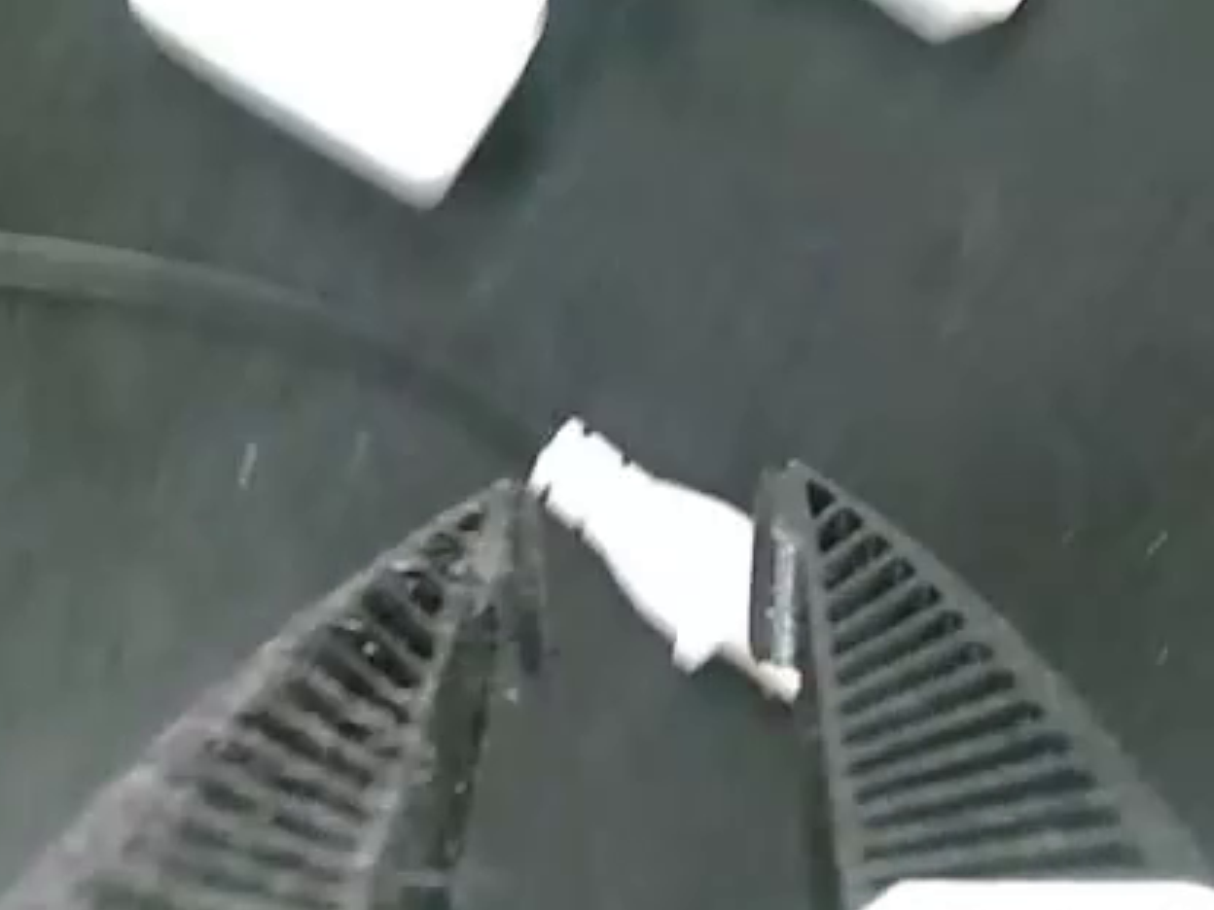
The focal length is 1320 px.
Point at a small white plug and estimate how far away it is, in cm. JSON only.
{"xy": [658, 552], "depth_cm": 19.9}
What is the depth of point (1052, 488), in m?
0.217
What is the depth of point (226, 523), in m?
0.184
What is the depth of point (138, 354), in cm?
18.2
